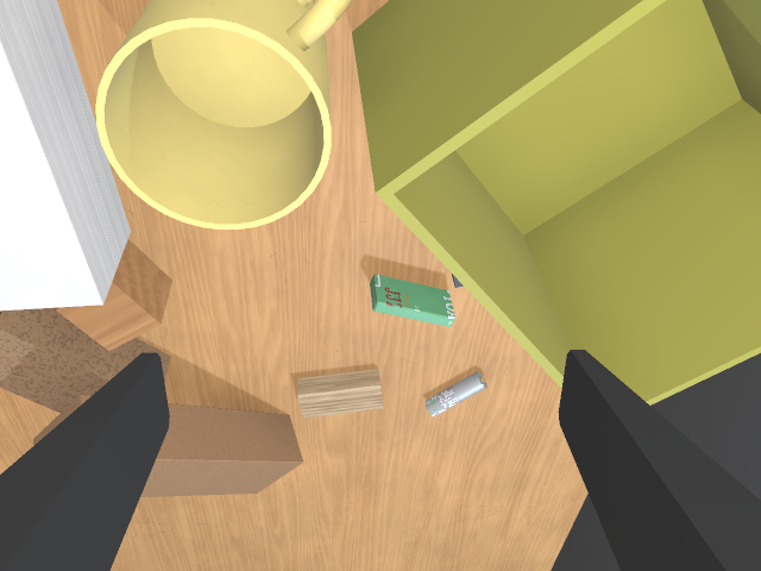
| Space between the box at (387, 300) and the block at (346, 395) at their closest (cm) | 7.9 centimeters |
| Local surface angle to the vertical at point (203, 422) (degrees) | 0 deg |
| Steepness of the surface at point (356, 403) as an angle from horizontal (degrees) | 0 deg |
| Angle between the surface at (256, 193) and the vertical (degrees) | 0 deg |
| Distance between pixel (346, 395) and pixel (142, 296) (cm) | 17.1 centimeters |
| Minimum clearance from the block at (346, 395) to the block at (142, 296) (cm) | 12.5 centimeters |
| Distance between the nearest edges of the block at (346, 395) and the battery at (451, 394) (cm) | 3.5 centimeters |
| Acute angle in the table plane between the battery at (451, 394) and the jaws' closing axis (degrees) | 39 deg |
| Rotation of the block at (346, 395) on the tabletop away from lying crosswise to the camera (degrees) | 5 deg |
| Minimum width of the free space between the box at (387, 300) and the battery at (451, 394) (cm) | 8.0 centimeters |
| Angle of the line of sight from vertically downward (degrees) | 41 deg |
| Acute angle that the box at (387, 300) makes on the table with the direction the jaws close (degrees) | 19 deg |
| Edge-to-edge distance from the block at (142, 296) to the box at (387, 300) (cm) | 12.8 centimeters |
